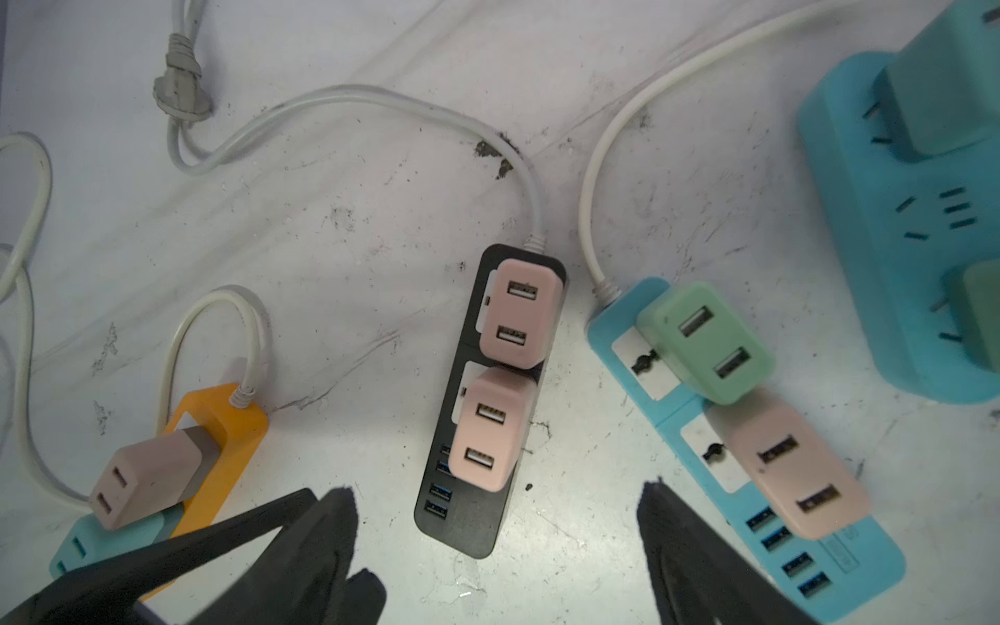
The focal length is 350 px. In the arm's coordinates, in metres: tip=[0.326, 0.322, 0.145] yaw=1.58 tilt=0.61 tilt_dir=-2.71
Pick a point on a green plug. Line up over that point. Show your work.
Green plug: at (706, 344)
Where the gripper would land: (546, 407)
Error right in the picture ~ 0.067 m
Error up in the picture ~ 0.038 m
Picture right, in the arm's axes = (cos(yaw), sin(yaw)) = (cos(1.58), sin(1.58)) = (-0.009, 1.000)
Picture up, in the arm's axes = (-sin(yaw), cos(yaw)) = (-1.000, -0.009)
Move = error right * picture right + error up * picture up = 0.067 * (-0.009, 1.000) + 0.038 * (-1.000, -0.009) = (-0.039, 0.067) m
New position = tip + move = (0.326, 0.322) + (-0.039, 0.067) = (0.287, 0.389) m
Distance to move = sqrt((-0.039)**2 + 0.067**2) = 0.078 m
Lined up before the move (within 0.02 m)? 0.078 >= 0.02, so no
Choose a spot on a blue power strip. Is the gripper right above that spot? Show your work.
Blue power strip: at (831, 574)
Where the gripper would land: (546, 407)
Error right in the picture ~ 0.126 m
Error up in the picture ~ -0.057 m
Picture right, in the arm's axes = (cos(yaw), sin(yaw)) = (cos(1.58), sin(1.58)) = (-0.009, 1.000)
Picture up, in the arm's axes = (-sin(yaw), cos(yaw)) = (-1.000, -0.009)
Move = error right * picture right + error up * picture up = 0.126 * (-0.009, 1.000) + (-0.057) * (-1.000, -0.009) = (0.056, 0.127) m
New position = tip + move = (0.326, 0.322) + (0.056, 0.127) = (0.382, 0.449) m
Distance to move = sqrt(0.056**2 + 0.127**2) = 0.139 m
Lined up (within 0.02 m)? 0.139 >= 0.02, so no
